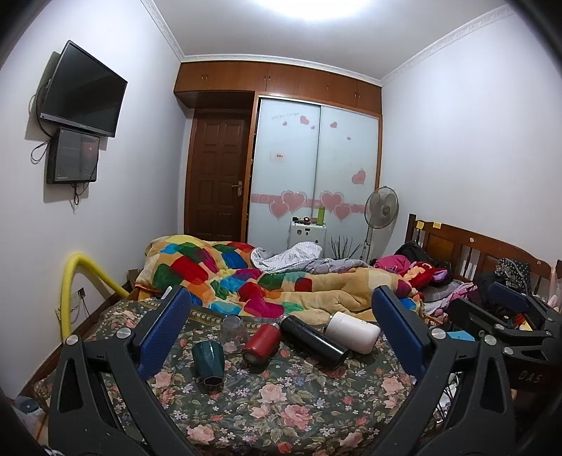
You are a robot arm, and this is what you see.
Depth check: is the spot at (359,75) in front of the white bottle @ (351,332) from the camera's point of view? (Y/N) N
Ranking the spot at (312,50) and the floral cloth @ (281,403) by distance from the camera, which comes out farther? Reply in plain English. Given the spot at (312,50) and the floral cloth @ (281,403), the farther one from the lens is the spot at (312,50).
Check which of the dark green faceted cup @ (209,365) and the black bottle @ (313,342) is farther from the camera. Reply in plain English. Between the dark green faceted cup @ (209,365) and the black bottle @ (313,342), the greater distance from the camera belongs to the black bottle.
